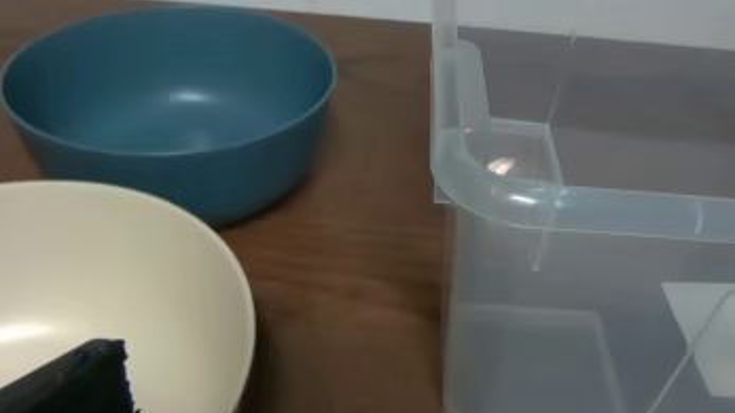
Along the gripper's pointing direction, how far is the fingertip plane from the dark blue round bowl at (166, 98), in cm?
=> 32.9
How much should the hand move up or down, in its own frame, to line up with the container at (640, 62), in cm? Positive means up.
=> -9.0
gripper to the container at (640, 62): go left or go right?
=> right
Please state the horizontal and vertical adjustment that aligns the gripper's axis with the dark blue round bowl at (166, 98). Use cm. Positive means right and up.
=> (-17.8, -10.3)
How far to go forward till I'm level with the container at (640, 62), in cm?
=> 35.9
